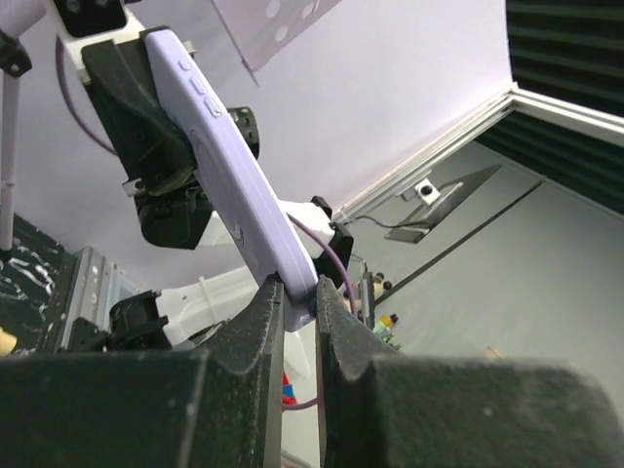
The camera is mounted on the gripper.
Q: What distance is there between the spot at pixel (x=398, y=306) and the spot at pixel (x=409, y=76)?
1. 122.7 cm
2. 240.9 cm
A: 2. 240.9 cm
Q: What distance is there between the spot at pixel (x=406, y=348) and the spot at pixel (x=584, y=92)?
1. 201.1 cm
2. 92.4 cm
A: 1. 201.1 cm
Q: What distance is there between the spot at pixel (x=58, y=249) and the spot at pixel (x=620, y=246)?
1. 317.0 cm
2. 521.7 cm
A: 1. 317.0 cm
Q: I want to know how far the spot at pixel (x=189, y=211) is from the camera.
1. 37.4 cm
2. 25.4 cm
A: 1. 37.4 cm
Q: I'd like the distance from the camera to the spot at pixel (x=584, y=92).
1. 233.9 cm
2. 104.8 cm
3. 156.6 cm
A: 1. 233.9 cm
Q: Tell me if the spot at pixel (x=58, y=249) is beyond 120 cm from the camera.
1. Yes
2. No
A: 2. No
